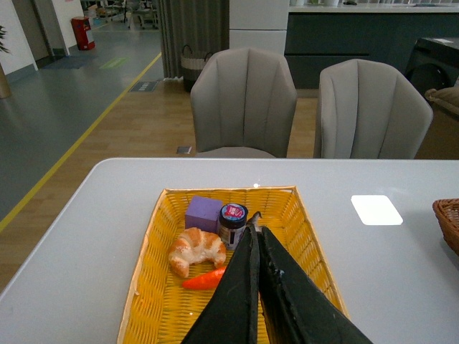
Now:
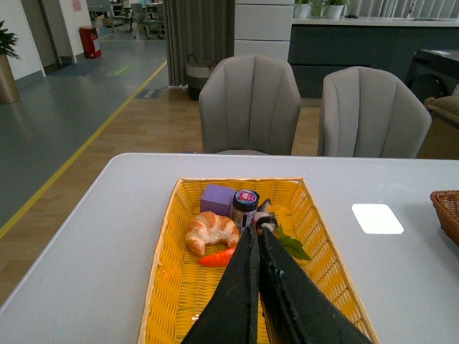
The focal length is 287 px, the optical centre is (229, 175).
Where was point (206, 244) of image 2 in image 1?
[190, 264]
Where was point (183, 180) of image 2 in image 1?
[167, 192]
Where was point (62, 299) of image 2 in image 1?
[33, 331]
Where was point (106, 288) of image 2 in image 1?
[82, 316]
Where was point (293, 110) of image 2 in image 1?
[289, 106]
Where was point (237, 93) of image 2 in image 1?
[229, 89]
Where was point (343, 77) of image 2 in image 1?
[341, 71]
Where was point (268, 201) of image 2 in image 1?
[258, 213]
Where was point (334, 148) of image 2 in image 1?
[331, 147]
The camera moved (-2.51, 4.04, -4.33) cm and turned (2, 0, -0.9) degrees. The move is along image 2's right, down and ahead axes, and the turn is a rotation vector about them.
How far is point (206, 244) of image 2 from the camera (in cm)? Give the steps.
In image 1: (190, 264)
Lens distortion: small
Without the rotation = (190, 264) rotated by (-2, 0, 0.9) degrees = (188, 274)
Shift in y = 274 − 244 = 30 px
Pixels from centre = 274 − 175 = 99 px
Depth = (focal length × move down − pixels from centre × move ahead) / shift = (287 × 4.04 − 99 × (-4.33)) / 30 = (1159.48 − (-428.67)) / 30 = 1588.15 / 30 = 52.9 cm
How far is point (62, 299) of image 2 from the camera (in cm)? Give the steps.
In image 1: (33, 331)
Lens distortion: small
Without the rotation = (33, 331) rotated by (-2, 0, 0.9) degrees = (27, 341)
Shift in y = 341 − 299 = 42 px
Pixels from centre = 341 − 175 = 166 px
Depth = (focal length × move down − pixels from centre × move ahead) / shift = (287 × 4.04 − 166 × (-4.33)) / 42 = (1159.48 − (-718.78)) / 42 = 1878.26 / 42 = 44.7 cm
